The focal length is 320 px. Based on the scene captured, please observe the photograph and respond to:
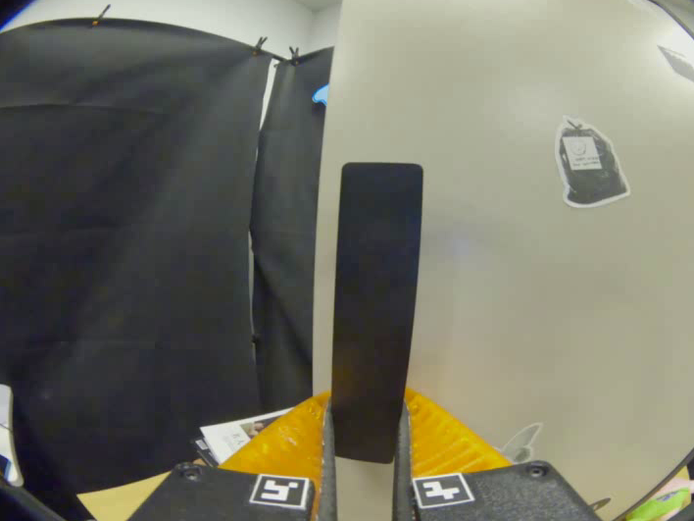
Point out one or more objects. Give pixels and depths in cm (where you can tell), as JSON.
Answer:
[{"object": "door", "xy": [545, 283], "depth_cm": 13.3}, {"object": "book", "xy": [236, 434], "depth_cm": 50.7}, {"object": "green soft toy", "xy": [658, 506]}]

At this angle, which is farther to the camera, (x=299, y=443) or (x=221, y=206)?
(x=221, y=206)

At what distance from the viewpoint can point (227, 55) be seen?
2.430 feet

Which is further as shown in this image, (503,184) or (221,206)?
(221,206)

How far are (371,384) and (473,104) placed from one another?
0.557ft

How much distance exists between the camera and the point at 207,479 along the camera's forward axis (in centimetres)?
6.1

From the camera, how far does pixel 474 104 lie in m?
0.145

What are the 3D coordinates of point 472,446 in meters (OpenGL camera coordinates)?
(0.042, -0.071, -0.083)

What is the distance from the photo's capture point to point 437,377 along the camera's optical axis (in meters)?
0.149

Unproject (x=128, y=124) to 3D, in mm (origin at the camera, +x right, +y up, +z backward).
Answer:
(-584, 416, -614)

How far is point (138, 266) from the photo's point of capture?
2.331ft

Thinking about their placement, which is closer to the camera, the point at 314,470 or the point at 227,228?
the point at 314,470

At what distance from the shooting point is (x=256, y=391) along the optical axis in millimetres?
988

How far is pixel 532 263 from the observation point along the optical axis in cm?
13.7

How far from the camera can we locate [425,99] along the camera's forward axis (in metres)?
0.155

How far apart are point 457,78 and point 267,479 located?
0.224m

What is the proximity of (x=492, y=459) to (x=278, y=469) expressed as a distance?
0.225 ft
